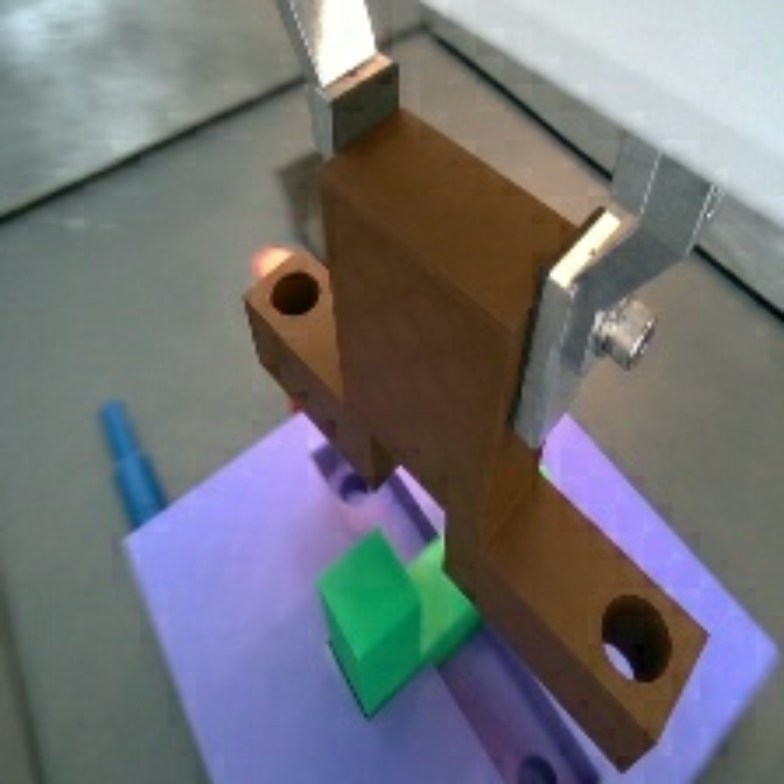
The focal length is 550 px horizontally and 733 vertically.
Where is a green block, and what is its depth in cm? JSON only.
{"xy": [372, 607], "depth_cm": 20.6}
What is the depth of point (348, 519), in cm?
28.5
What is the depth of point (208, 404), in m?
0.392
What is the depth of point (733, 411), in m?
0.382
